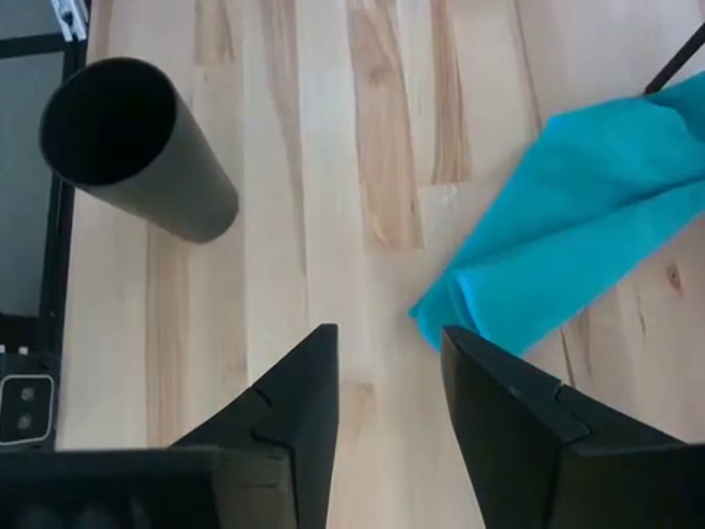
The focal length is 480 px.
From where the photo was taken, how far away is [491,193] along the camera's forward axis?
14.21 inches

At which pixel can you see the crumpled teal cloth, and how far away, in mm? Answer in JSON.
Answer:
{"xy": [610, 199], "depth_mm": 336}

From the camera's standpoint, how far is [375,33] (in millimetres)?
402

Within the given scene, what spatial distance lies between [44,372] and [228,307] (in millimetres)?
135

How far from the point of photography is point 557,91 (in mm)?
376

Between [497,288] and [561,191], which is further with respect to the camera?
[561,191]

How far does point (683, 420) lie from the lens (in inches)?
12.30

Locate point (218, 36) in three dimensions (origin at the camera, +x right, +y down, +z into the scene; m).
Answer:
(-0.117, -0.198, 0.415)

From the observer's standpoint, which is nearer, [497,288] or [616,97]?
[497,288]

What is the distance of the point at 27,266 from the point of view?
1.289 metres

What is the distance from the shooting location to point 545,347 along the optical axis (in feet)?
1.087

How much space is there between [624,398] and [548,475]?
0.306 m

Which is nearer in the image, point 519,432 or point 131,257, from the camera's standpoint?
point 519,432

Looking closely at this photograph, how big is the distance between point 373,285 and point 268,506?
309 millimetres

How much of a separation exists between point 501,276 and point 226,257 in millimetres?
200

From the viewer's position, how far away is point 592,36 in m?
0.386

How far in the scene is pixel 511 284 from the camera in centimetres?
31.8

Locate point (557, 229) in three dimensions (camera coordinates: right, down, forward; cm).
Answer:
(14.4, -2.4, 33.6)
